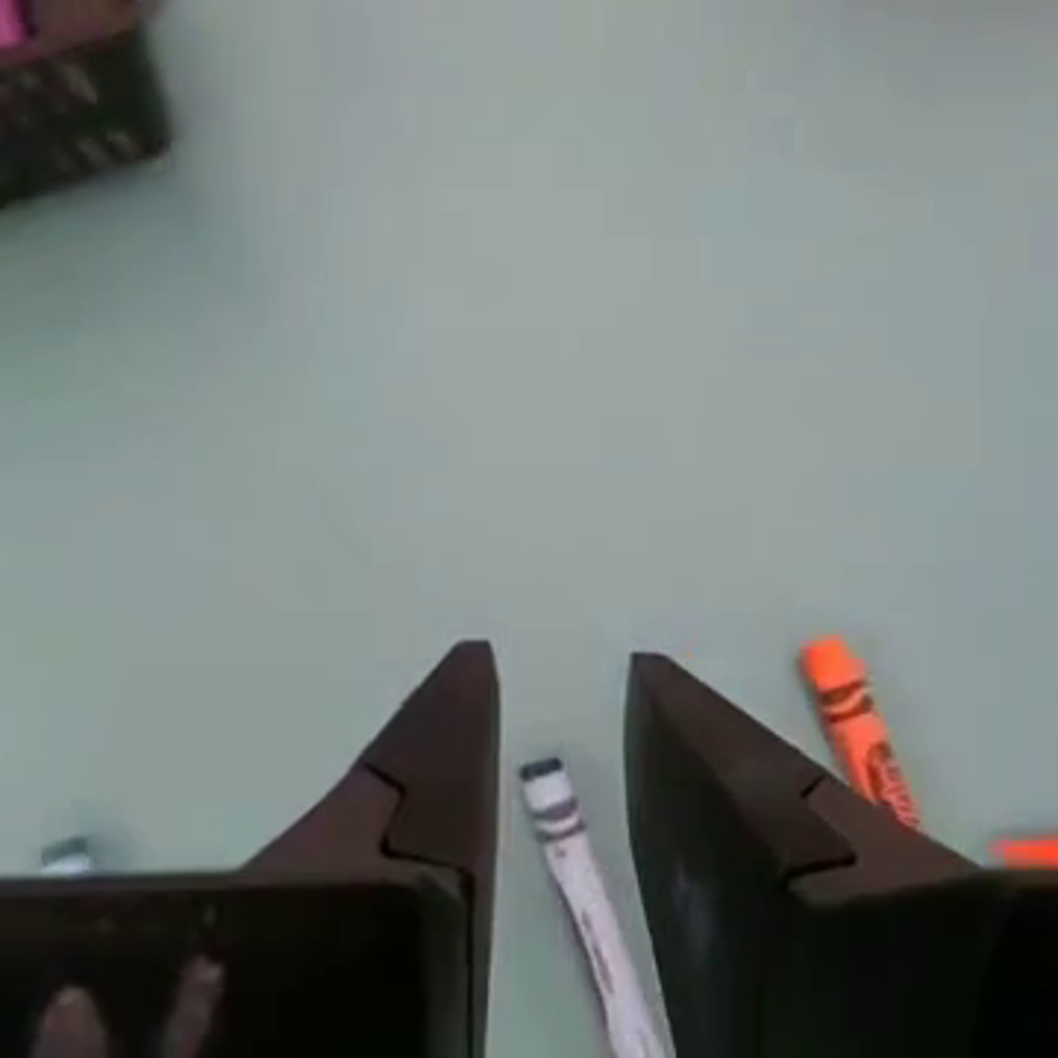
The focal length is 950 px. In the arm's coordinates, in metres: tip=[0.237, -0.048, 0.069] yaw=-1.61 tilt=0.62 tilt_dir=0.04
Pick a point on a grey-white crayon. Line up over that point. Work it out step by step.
Grey-white crayon: at (580, 886)
Going straight down, the gripper lands at: (555, 725)
Gap right in the picture ≈ 0.004 m
Gap up in the picture ≈ -0.027 m
Picture right, in the arm's axes = (cos(yaw), sin(yaw)) = (cos(-1.61), sin(-1.61)) = (-0.039, -0.999)
Picture up, in the arm's axes = (-sin(yaw), cos(yaw)) = (0.999, -0.039)
Move = gap right × picture right + gap up × picture up = 0.004 × (-0.039, -0.999) + (-0.027) × (0.999, -0.039) = (-0.027, -0.003) m
Target = tip + move = (0.237, -0.048) + (-0.027, -0.003) = (0.210, -0.051) m
Length of the move = √((-0.027)² + (-0.003)²) = 0.027 m
Lined up to begin with (within 0.02 m)? 0.027 ≥ 0.02, so no
